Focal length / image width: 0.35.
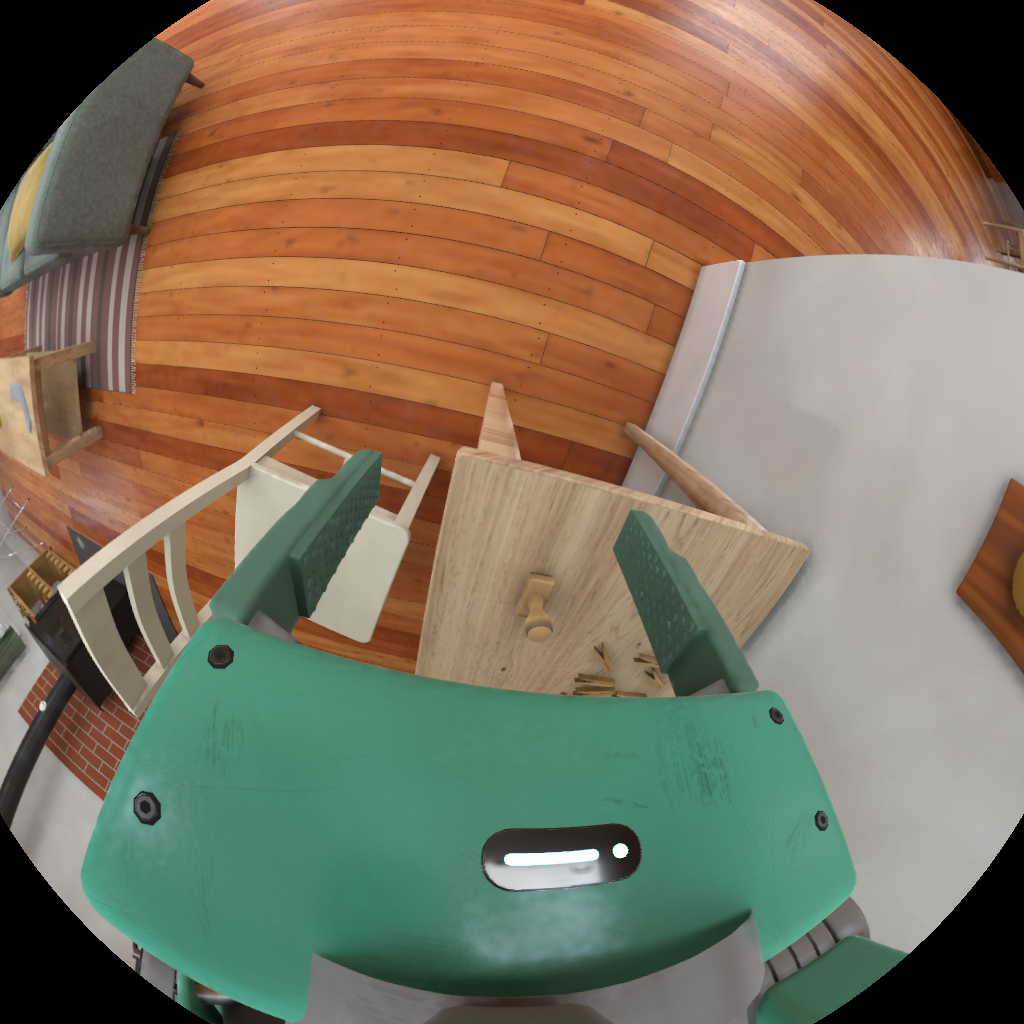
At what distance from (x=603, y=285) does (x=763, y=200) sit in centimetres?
76.7

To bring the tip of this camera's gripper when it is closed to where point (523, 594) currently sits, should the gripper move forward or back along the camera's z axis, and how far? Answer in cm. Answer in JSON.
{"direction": "forward", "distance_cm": 26.5}

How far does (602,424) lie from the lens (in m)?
1.099

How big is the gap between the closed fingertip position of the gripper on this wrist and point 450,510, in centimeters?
22.9

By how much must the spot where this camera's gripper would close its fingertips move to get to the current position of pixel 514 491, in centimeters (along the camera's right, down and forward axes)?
(0.5, -1.7, 21.3)

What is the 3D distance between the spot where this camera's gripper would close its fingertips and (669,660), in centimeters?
8.6

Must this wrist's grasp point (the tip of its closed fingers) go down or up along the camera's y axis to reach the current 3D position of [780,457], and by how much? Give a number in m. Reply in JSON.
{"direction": "up", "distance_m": 0.102}

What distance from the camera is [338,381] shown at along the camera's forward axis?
3.239ft

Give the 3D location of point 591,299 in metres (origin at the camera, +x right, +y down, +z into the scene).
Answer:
(0.233, -0.623, 0.906)

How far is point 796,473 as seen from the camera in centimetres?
50.6

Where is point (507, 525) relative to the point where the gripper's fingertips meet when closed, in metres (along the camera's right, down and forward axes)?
(-0.002, 0.017, 0.232)

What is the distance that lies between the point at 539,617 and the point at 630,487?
0.874 metres

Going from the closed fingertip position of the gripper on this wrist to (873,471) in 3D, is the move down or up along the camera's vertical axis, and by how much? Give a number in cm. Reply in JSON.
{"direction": "up", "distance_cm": 5.8}

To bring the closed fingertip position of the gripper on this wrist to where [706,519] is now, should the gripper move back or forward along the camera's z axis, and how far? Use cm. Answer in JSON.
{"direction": "forward", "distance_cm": 24.1}

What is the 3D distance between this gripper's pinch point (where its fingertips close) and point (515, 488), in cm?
21.3

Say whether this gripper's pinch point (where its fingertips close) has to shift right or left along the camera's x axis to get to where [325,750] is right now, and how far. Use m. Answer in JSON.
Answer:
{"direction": "left", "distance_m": 0.019}

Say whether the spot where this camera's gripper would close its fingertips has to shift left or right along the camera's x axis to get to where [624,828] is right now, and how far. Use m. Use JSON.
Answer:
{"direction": "right", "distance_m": 0.016}

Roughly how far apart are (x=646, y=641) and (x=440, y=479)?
2.839 ft

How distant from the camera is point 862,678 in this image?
286 mm

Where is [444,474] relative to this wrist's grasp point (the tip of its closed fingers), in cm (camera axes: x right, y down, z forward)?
(-22.0, -12.0, 101.5)
